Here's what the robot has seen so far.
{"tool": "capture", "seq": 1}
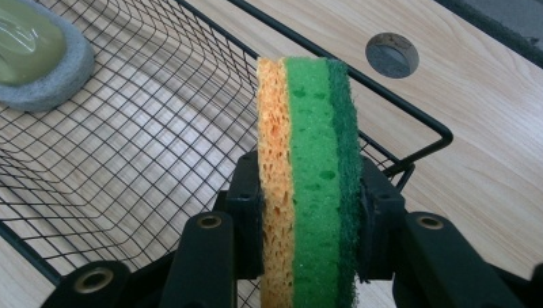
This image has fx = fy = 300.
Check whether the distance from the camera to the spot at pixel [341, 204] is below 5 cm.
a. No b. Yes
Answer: a. No
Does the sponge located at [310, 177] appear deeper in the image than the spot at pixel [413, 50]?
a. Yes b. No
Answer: b. No
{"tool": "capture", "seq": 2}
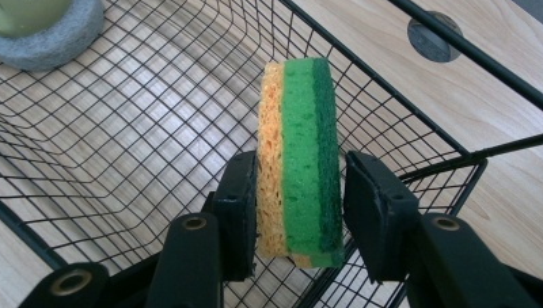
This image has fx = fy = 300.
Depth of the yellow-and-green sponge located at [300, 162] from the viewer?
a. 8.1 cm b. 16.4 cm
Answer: a. 8.1 cm
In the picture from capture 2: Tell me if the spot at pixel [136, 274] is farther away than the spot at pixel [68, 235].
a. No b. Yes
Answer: a. No
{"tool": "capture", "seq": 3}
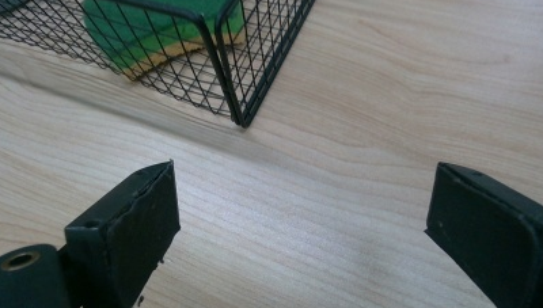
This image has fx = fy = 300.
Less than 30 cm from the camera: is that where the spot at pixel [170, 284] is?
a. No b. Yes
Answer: b. Yes
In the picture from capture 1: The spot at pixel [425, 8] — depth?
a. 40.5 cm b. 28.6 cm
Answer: b. 28.6 cm
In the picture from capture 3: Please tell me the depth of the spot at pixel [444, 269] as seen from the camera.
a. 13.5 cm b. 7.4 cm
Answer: a. 13.5 cm
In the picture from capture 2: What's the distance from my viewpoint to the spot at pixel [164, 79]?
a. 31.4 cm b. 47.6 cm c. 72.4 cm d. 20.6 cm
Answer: d. 20.6 cm
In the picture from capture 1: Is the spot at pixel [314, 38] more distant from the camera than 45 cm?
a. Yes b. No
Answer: b. No
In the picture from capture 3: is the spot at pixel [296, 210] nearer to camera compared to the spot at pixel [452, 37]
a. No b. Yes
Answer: b. Yes
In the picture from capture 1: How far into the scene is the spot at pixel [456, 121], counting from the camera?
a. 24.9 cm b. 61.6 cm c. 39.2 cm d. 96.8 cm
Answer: a. 24.9 cm
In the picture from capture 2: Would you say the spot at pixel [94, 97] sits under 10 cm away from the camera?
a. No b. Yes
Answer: a. No
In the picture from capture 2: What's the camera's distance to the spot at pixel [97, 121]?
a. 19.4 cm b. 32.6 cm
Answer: a. 19.4 cm
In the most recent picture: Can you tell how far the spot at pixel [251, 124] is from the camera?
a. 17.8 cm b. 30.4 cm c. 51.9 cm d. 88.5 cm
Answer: a. 17.8 cm
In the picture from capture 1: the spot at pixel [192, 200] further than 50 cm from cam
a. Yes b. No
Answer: b. No
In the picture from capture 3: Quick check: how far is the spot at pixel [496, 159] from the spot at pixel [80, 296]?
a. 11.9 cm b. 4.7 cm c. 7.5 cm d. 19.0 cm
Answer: d. 19.0 cm
